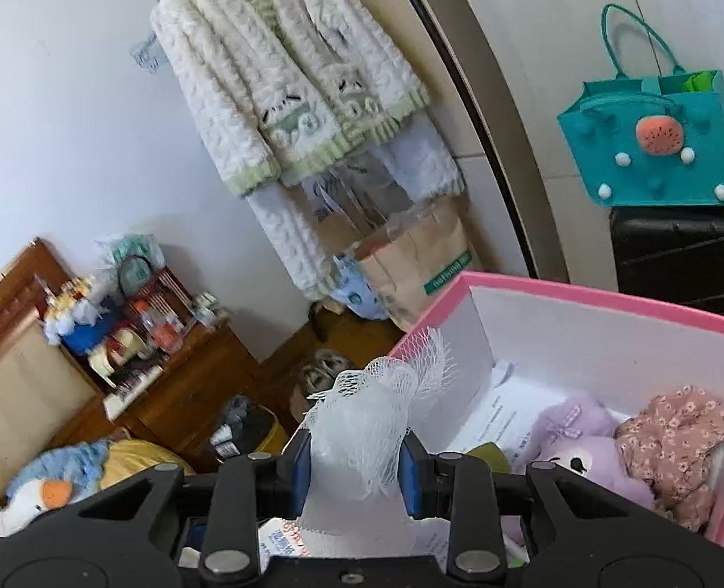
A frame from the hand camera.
Prompt: Compute the norm of the vector from the surface at (160, 373) to the surface at (87, 408). Report lengths in inches. A rough figure will do. Answer in JSON.
Response: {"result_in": 13}

Prompt: Could you estimate how far the surface at (190, 482) is from the camera (inches)? A rough figure will do. Answer in JSON.
Response: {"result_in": 3}

Prompt: I need the actual distance from the surface at (496, 367) to the surface at (312, 258), not the on-screen one. Report lengths in inches. A rough figure will do. Answer in JSON.
Response: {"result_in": 31}

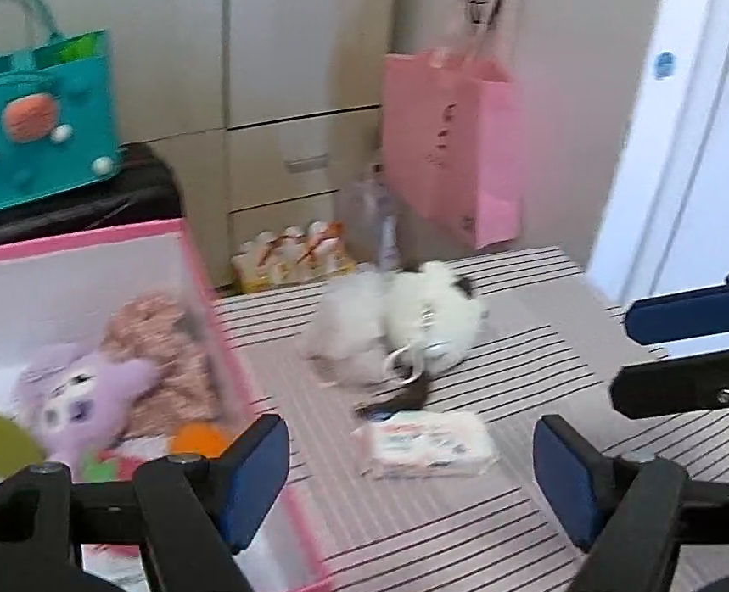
Prompt: Compute the norm of the vector from the surface at (34, 446) to the surface at (200, 227). Report lengths in inches. A rough figure will do. Answer in JSON.
Response: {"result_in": 38}

Prompt: Could you estimate how far the surface at (200, 227) is from the camera (inches)? A rough figure will do. Answer in JSON.
Response: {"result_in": 50}

Prompt: I need the actual distance from the surface at (529, 349) to the surface at (313, 46), not the on-screen one. Report lengths in inches. A rough figure will do. Answer in JSON.
Response: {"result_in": 34}

